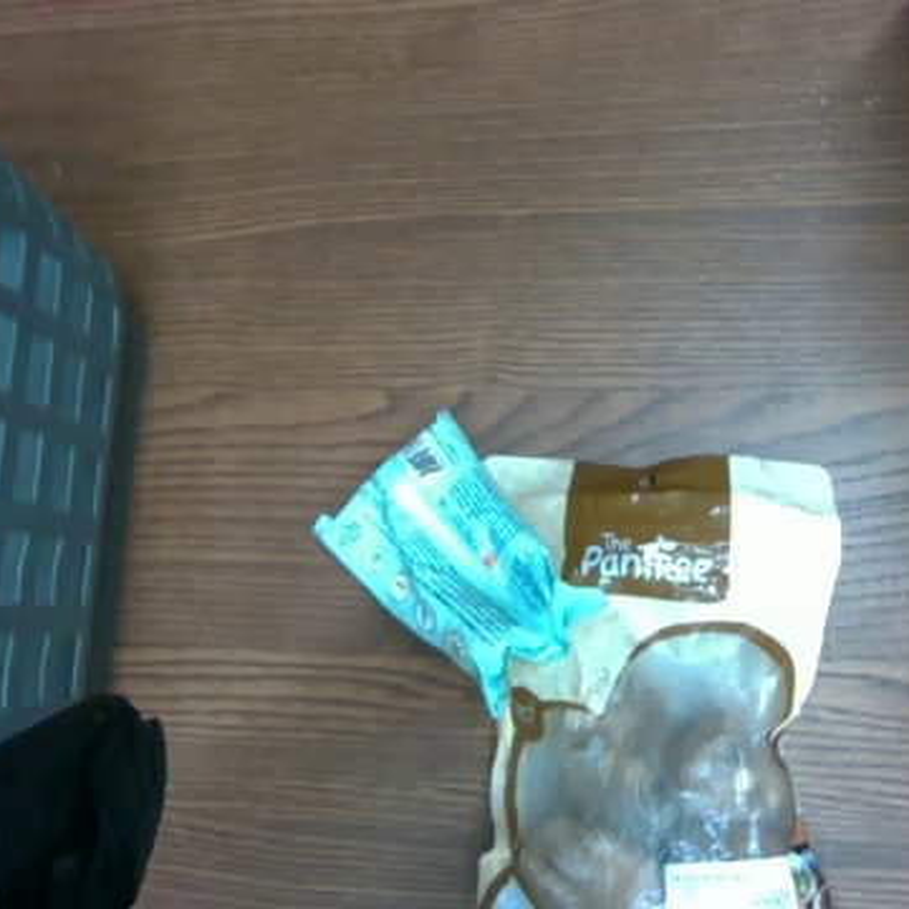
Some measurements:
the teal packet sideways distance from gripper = 45 mm left
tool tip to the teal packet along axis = 215 mm
